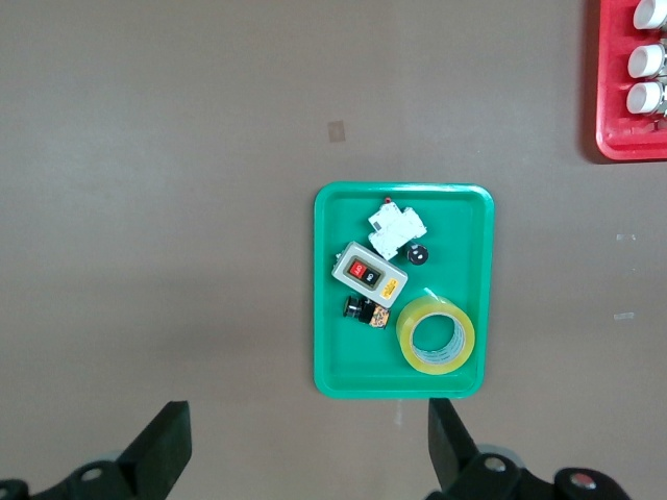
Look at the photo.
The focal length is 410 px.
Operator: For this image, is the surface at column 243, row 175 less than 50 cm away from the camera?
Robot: no
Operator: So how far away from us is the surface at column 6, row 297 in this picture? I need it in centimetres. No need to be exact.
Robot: roughly 63 cm
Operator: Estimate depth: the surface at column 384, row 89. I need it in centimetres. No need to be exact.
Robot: roughly 59 cm
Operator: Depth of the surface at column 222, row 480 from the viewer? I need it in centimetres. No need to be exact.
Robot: roughly 68 cm
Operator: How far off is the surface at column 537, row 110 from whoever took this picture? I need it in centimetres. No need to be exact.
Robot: roughly 60 cm
